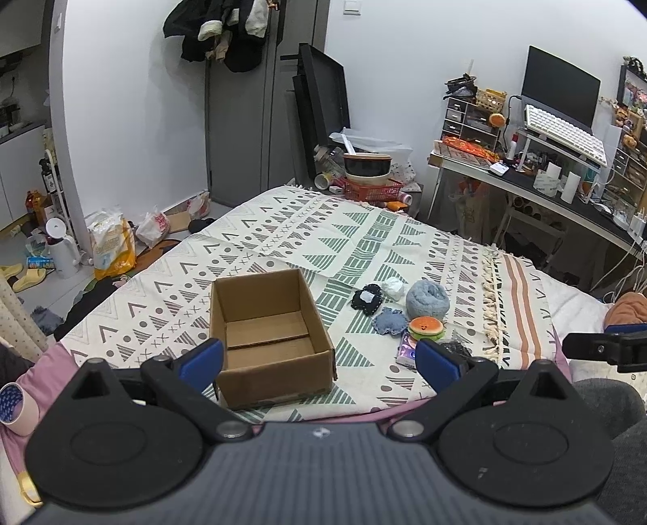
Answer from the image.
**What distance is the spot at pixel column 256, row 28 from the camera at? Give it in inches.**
39.1

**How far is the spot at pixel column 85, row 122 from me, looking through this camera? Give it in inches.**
36.5

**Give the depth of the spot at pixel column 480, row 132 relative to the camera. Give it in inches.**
36.3

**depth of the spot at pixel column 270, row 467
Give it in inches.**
1.9

